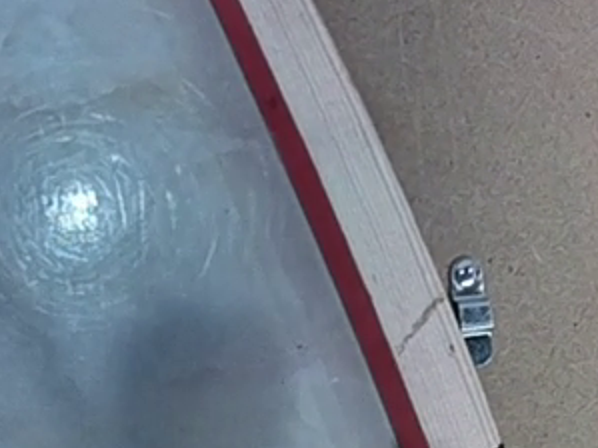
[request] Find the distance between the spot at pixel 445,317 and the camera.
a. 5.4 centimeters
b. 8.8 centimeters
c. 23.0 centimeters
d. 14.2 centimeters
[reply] d.
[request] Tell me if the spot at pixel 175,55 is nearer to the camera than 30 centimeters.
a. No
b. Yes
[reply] b.
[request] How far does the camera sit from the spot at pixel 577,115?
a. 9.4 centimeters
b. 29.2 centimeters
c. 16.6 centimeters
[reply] c.
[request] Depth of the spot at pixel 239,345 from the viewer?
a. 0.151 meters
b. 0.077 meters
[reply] a.
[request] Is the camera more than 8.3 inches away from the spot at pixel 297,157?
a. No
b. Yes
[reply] a.
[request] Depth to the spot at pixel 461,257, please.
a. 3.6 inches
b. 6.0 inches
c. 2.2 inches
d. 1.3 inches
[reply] b.
